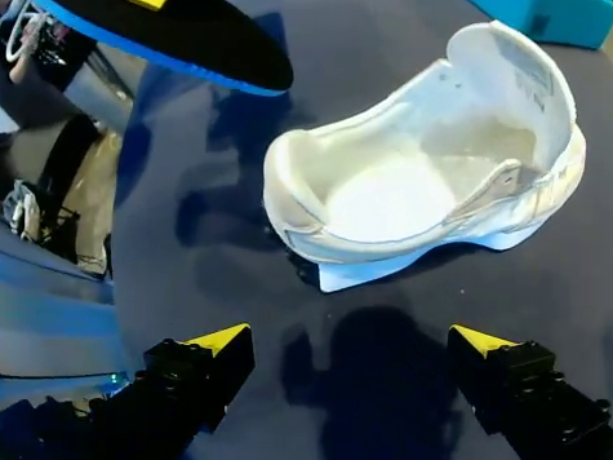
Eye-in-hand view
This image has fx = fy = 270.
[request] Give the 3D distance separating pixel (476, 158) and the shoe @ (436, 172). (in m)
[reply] 0.036 m
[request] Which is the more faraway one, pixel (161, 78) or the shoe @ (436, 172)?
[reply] Pixel (161, 78)
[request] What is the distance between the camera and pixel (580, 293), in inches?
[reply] 5.9 in
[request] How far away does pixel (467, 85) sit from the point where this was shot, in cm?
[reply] 12.4 cm
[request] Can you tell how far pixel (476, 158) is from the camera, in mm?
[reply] 176 mm
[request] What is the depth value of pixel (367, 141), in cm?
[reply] 16.4 cm
